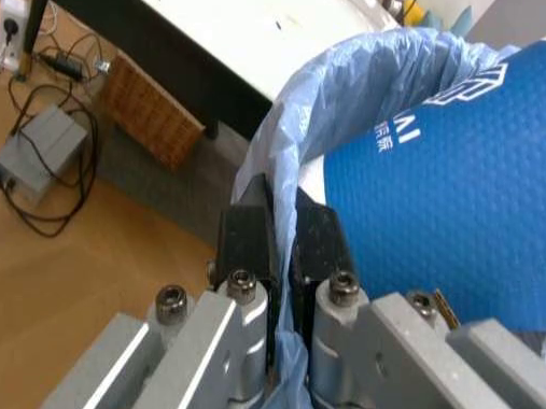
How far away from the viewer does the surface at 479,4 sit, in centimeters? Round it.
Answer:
Approximately 250 cm.
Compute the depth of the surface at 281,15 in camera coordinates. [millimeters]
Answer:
Approximately 394 mm.
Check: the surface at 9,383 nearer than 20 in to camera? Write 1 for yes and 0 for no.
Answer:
0
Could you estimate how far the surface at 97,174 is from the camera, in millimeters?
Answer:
Approximately 1037 mm.
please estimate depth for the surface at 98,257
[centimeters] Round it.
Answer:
Approximately 93 cm.
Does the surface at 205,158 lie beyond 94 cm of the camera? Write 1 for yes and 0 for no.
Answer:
1
